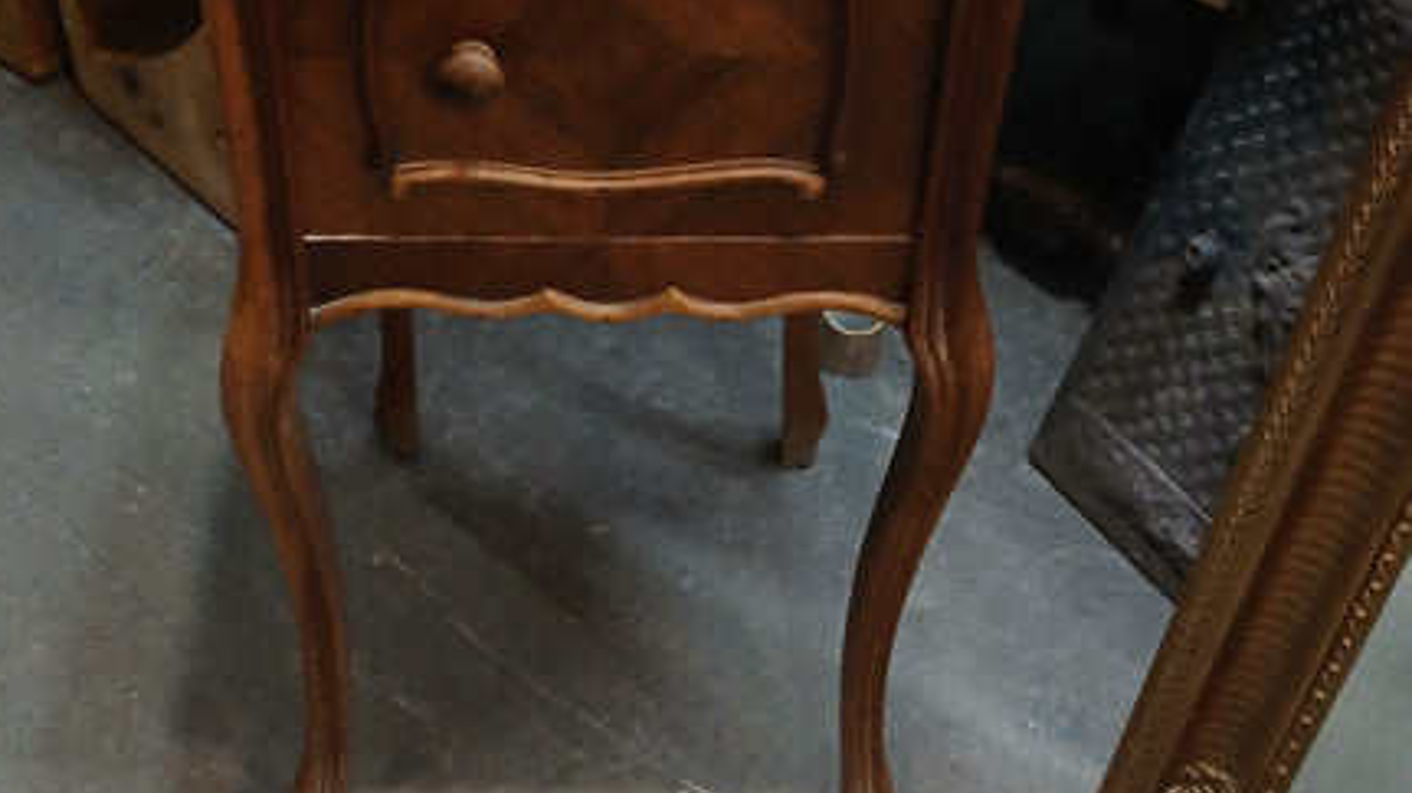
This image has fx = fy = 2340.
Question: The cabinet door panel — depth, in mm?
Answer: It's about 1175 mm away.

